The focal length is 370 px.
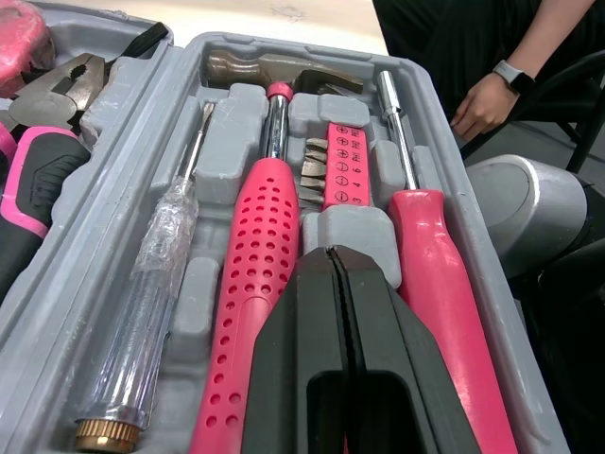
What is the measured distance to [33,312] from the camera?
0.272 ft

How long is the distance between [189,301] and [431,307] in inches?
2.55

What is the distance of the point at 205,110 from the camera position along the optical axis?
147mm

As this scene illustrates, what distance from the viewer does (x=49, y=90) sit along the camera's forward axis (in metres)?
0.13

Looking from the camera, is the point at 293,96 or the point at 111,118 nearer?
the point at 111,118

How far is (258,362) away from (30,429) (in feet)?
0.15

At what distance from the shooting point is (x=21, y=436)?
67 mm

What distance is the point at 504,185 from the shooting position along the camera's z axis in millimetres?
268

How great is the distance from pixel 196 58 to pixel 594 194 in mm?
274

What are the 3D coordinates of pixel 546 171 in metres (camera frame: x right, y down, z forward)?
(0.171, -0.039, 0.256)

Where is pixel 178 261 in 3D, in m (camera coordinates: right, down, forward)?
(-0.034, 0.009, 0.102)

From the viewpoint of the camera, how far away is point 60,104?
130 millimetres

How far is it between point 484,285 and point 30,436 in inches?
4.58

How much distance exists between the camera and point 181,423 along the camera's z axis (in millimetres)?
82

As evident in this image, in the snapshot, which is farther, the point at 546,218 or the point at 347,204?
the point at 546,218

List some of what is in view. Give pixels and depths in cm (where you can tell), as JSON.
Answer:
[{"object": "pink screwdriver", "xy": [440, 284], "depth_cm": 10.4}, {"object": "clear-handled screwdriver", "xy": [152, 284]}, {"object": "hammer", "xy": [259, 246], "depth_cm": 10.4}, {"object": "bit strip", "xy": [333, 165], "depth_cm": 13.4}]

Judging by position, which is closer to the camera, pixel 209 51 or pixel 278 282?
pixel 278 282

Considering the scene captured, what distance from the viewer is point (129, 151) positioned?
0.12m
